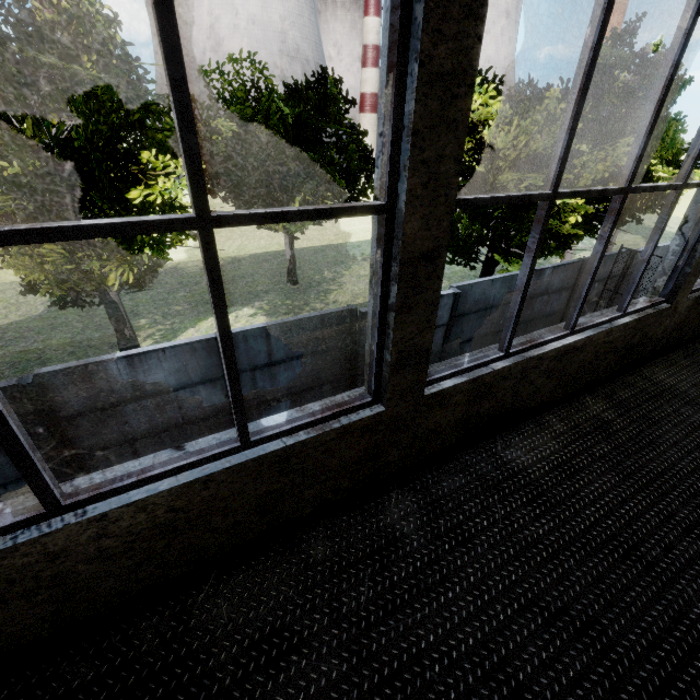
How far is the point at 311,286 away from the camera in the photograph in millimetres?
19234

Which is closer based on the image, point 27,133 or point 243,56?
point 27,133

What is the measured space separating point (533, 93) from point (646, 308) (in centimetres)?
1046

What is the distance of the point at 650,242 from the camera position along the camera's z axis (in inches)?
135

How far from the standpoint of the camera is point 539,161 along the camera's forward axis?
383 inches

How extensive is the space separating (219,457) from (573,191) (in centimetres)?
294

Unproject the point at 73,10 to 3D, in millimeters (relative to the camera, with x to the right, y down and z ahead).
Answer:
(-5826, -7164, 7383)

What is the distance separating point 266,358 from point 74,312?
45.1 feet

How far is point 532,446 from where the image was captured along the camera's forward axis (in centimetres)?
342

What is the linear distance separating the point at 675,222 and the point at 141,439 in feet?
170

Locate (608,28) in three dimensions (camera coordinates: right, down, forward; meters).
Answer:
(37.09, -46.03, 50.19)

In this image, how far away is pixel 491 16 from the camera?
70625mm

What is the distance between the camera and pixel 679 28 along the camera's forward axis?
229cm

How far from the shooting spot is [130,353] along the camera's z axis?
19.8 ft

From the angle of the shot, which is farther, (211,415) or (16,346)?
(16,346)

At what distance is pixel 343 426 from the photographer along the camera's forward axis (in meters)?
2.33

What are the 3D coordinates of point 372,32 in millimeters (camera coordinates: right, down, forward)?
(4284, -60710, 66875)

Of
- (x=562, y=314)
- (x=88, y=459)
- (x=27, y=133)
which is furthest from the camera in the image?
(x=562, y=314)

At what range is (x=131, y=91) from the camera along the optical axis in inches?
259

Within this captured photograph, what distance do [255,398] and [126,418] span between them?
2415 millimetres

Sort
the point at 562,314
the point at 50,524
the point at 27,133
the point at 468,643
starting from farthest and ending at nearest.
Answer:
the point at 562,314
the point at 27,133
the point at 468,643
the point at 50,524

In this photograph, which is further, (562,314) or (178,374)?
(562,314)

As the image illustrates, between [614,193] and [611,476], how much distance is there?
2.40 metres
